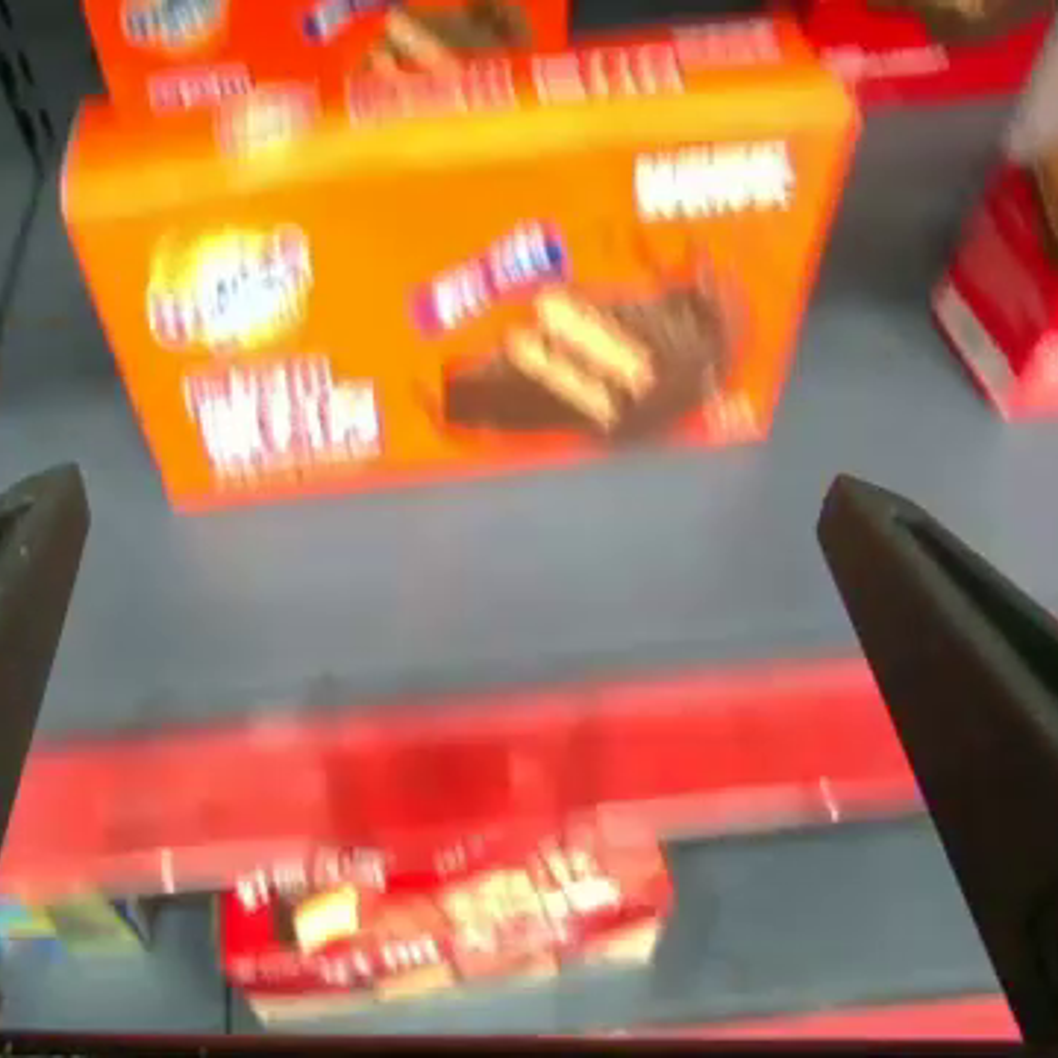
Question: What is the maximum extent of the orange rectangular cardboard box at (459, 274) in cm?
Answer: about 18.8 cm

